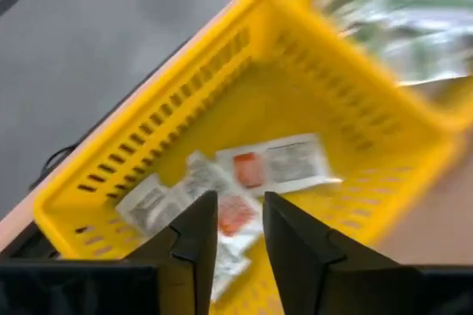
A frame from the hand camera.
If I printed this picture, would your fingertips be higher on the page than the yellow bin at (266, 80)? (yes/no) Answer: No.
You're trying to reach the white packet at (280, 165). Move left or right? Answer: It's right for the white packet at (280, 165).
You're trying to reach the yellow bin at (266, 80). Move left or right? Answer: It's right for the yellow bin at (266, 80).
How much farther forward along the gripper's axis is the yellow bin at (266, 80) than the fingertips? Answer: That'd be 8.6 centimeters.
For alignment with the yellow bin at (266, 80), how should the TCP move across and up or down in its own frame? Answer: Go 2.0 centimeters right and 4.2 centimeters up.
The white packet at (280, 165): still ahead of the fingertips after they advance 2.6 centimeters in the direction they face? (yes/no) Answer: yes
